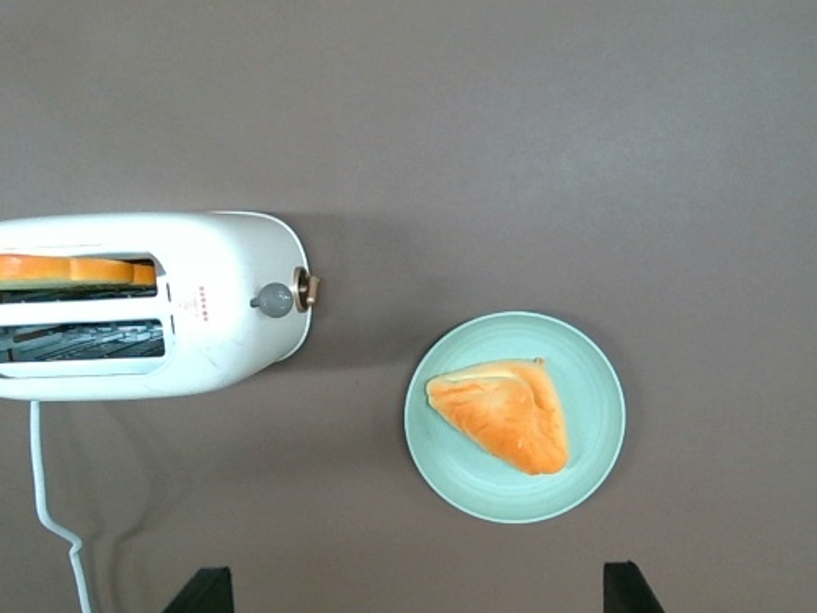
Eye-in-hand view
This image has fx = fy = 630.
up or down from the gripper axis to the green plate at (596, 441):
down
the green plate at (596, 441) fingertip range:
448 mm
